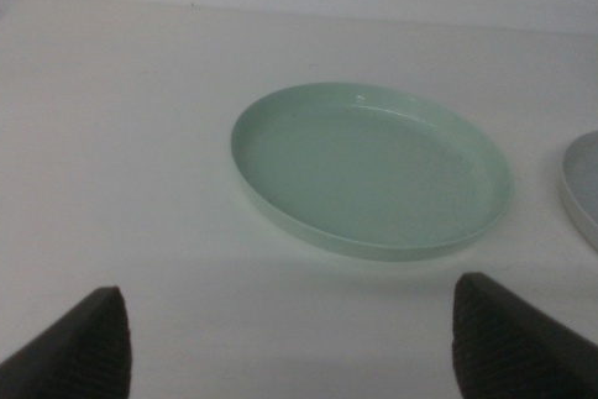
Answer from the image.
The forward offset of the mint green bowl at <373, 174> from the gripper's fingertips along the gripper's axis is 249 mm.
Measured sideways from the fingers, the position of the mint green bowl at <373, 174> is 60 mm to the right.
